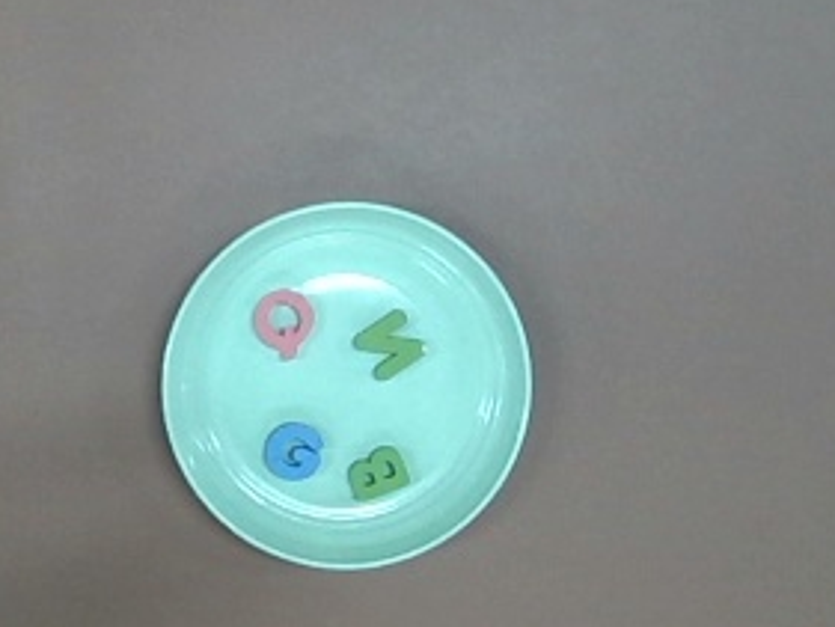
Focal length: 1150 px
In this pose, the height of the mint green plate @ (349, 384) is 1.9 centimetres.
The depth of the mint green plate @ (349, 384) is 63.4 centimetres.
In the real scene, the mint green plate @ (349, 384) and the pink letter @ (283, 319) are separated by 5.1 centimetres, point to point.
